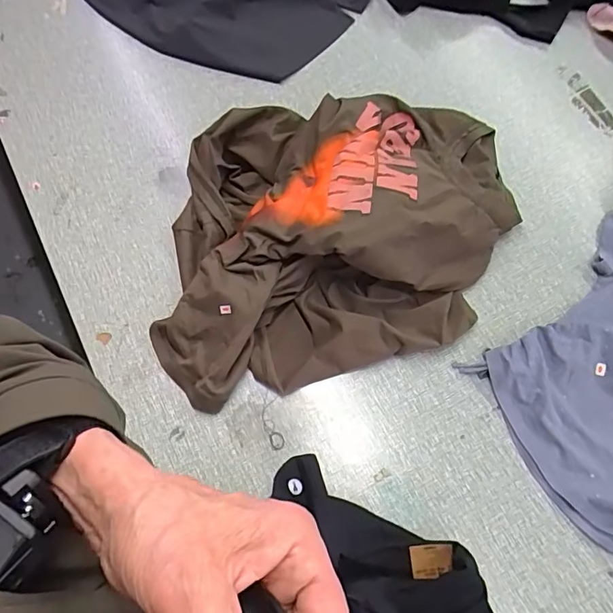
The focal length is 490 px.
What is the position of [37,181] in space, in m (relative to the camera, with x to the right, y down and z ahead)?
(-0.391, -0.181, 0.706)

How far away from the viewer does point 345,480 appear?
0.548 meters

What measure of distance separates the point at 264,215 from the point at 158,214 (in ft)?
0.529

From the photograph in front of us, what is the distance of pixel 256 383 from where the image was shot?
23.44 inches

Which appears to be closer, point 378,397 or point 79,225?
point 378,397

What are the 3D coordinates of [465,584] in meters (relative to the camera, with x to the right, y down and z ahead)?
(0.154, 0.269, 0.470)

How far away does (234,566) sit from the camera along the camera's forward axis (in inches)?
8.09

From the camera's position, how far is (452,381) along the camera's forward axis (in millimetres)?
592

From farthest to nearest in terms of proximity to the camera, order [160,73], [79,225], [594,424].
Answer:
[160,73] > [79,225] > [594,424]

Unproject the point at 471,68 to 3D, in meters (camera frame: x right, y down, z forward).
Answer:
(0.269, -0.387, 0.788)

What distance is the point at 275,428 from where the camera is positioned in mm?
573

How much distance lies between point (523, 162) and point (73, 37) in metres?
0.768

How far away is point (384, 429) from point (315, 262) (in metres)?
0.225

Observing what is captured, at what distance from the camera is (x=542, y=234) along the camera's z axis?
0.667 m

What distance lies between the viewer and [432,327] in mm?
596

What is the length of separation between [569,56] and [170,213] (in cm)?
68.9

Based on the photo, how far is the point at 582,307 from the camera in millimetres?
611

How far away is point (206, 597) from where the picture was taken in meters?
0.180

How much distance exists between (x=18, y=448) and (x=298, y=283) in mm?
411

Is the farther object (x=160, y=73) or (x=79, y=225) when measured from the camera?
(x=160, y=73)

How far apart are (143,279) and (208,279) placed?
10.7 centimetres

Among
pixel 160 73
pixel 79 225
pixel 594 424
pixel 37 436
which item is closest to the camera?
pixel 37 436

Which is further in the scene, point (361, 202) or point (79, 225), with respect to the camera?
point (79, 225)
